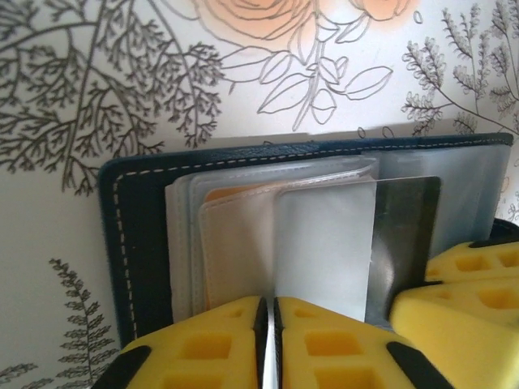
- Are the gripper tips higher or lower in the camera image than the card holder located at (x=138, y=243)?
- Lower.
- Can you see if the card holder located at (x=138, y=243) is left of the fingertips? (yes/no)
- Yes.
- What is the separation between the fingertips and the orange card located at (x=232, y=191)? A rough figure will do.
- 4 centimetres.
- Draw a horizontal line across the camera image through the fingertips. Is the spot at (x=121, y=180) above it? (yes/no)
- Yes.
